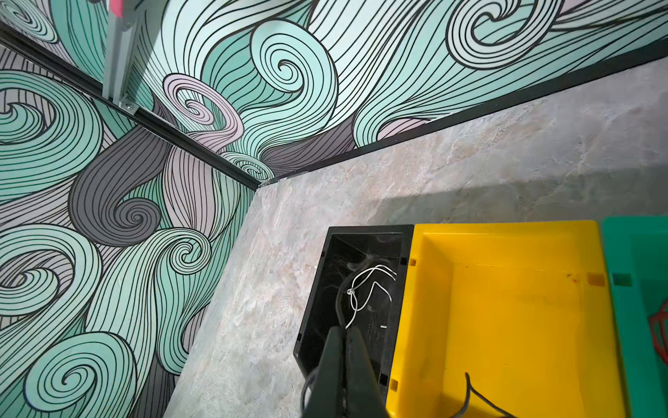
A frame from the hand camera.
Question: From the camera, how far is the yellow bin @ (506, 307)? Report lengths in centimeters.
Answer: 21.3

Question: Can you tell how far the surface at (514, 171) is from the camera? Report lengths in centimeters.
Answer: 26.3

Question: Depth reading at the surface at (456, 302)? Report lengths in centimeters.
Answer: 24.0

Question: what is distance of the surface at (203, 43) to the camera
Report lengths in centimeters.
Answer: 39.8

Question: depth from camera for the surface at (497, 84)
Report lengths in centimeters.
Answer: 32.6

